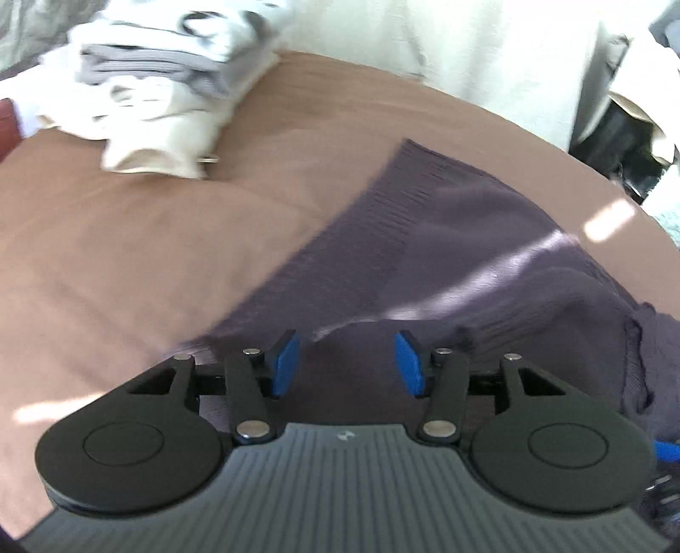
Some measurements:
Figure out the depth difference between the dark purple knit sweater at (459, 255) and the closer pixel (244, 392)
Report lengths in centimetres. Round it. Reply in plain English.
The camera's distance to the dark purple knit sweater at (459, 255) is greater than its distance to pixel (244, 392) by 17 centimetres.
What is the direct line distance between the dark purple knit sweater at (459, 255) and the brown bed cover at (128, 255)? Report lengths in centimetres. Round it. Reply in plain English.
Measured point to point, the dark purple knit sweater at (459, 255) and the brown bed cover at (128, 255) are 26 centimetres apart.
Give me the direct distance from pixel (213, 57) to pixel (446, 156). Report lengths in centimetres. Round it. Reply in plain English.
The direct distance between pixel (213, 57) and pixel (446, 156) works out to 27 centimetres.
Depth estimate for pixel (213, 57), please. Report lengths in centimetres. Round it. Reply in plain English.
Judging by eye, pixel (213, 57) is 23 centimetres from the camera.
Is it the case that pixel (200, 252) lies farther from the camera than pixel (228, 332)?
Yes
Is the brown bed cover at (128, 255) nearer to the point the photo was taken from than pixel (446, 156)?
Yes
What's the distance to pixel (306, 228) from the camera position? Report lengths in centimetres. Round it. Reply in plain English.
Relative to the camera, pixel (306, 228) sits at a depth of 25 centimetres.
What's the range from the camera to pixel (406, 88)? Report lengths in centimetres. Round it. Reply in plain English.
Pixel (406, 88) has a depth from the camera of 49 centimetres.
